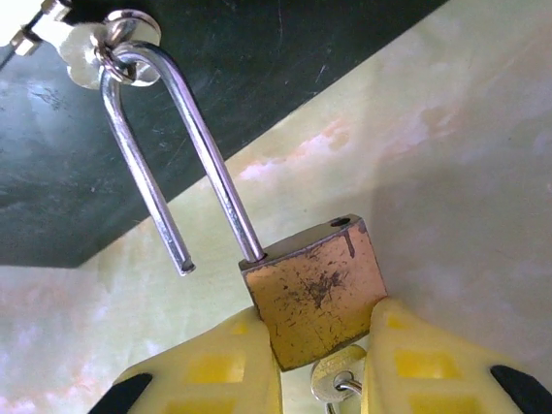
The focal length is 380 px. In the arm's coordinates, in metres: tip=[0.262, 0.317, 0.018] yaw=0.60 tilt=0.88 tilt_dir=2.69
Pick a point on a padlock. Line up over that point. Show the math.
Padlock: pixel (312, 288)
Going straight down, the gripper lands at: (337, 327)
Offset right in the image ≈ 0.008 m (measured in the arm's xy plane; from this camera angle, the point appears left of the landing spot)
Offset up in the image ≈ 0.009 m
Image right, in the arm's axes = (cos(yaw), sin(yaw)) = (cos(0.60), sin(0.60)) = (0.825, 0.565)
Image up, in the arm's axes = (-sin(yaw), cos(yaw)) = (-0.565, 0.825)
Move = offset right * image right + offset up * image up = 0.008 * (0.825, 0.565) + 0.009 * (-0.565, 0.825) = (0.002, 0.012) m
Goal = tip + move = (0.262, 0.317) + (0.002, 0.012) = (0.264, 0.329) m
Length of the move = sqrt(0.002^2 + 0.012^2) = 0.012 m
Lined up before the move (within 0.02 m)? 0.012 < 0.02, so yes
